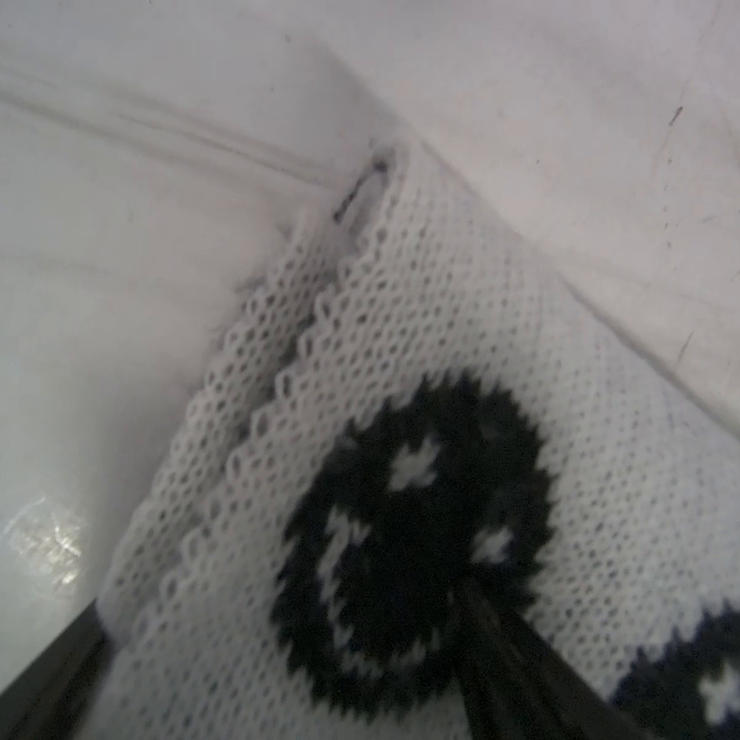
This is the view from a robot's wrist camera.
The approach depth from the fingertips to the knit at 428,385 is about 0.7 cm.
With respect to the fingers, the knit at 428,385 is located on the right.
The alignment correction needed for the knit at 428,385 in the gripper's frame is 2.3 cm to the right and 4.9 cm up.
